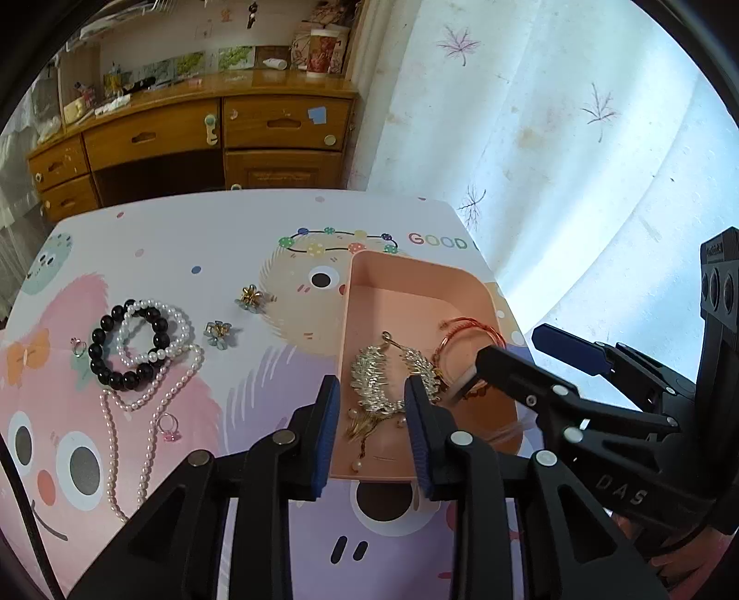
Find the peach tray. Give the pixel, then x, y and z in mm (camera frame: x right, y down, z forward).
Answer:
[416,282], at (45, -29, 264)

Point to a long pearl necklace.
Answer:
(151, 443)

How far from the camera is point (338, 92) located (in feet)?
1.796

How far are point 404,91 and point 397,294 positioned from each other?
12.31 inches

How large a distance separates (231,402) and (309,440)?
0.455ft

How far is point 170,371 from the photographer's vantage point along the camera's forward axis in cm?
18.4

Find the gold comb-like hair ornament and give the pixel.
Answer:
(377, 379)

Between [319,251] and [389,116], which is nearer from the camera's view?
[319,251]

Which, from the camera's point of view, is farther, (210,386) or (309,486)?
(210,386)

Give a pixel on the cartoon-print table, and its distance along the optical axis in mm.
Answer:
(194, 240), 265 mm

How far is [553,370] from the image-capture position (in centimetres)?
23.8

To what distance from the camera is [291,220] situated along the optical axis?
12.22 inches

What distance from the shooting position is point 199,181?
0.667 m

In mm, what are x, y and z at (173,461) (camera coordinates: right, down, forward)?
(-139, 106, 147)

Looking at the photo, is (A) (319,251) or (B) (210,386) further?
(A) (319,251)

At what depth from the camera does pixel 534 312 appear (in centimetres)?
27.7

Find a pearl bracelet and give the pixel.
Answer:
(178, 323)

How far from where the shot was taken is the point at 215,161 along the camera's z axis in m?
0.630

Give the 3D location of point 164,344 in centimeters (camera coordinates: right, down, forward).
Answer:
(-16.5, 2.5, 18.7)

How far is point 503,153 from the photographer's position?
0.863ft

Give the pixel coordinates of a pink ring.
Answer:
(167, 427)

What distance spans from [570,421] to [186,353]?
252 millimetres

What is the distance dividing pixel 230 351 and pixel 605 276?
0.309m
